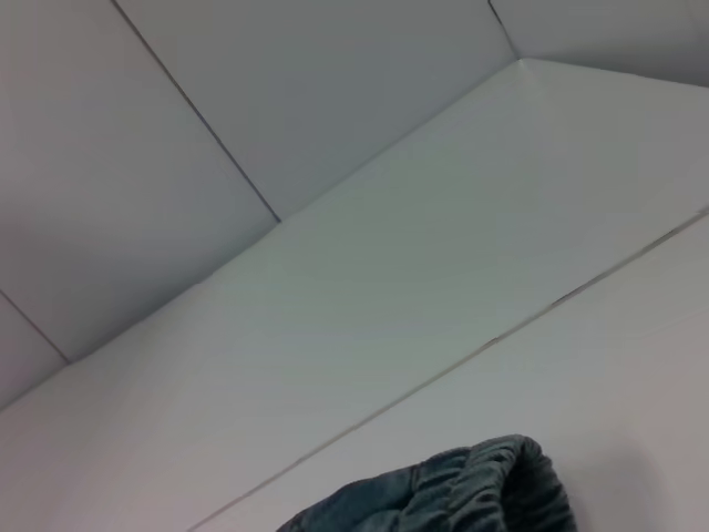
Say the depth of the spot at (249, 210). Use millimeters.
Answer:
965 millimeters
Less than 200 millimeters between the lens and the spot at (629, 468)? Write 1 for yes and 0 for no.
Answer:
0
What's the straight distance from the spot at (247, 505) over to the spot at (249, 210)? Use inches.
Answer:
23.7 inches
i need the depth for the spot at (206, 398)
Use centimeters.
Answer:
60.8 centimeters
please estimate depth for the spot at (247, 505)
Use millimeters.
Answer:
416 millimeters
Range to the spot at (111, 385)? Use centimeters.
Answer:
84.8 centimeters
